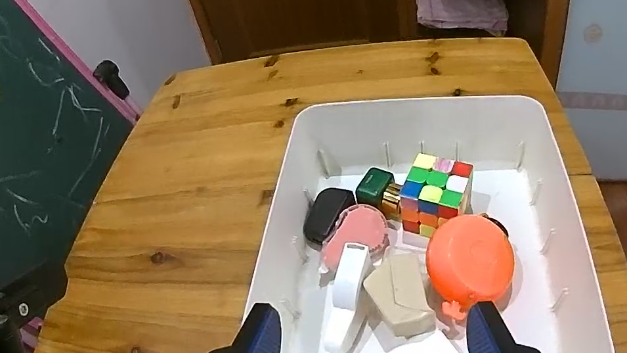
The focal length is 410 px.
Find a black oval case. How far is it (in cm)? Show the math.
Pixel: (328, 215)
Opposite edges: (305, 239), (344, 189)
Span in the image = sqrt((344 - 305)^2 + (239 - 189)^2) = 63 px
Real span: about 6.3 cm
Distance from the camera = focal length * real span / span in the image = 410 * 6.3 / 63 = 41.0 cm
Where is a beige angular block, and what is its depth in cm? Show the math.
Pixel: (402, 294)
Opposite edges: (386, 254), (409, 338)
Span in the image = sqrt((409 - 386)^2 + (338 - 254)^2) = 87 px
Real span: about 6.7 cm
Distance from the camera = focal length * real span / span in the image = 410 * 6.7 / 87 = 31.6 cm
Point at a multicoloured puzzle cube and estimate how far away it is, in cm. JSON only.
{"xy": [436, 194], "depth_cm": 34.7}
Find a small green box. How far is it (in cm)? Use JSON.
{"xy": [376, 186], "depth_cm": 38.3}
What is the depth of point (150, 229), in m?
0.440
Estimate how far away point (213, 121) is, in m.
0.562
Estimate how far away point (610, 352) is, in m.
0.209
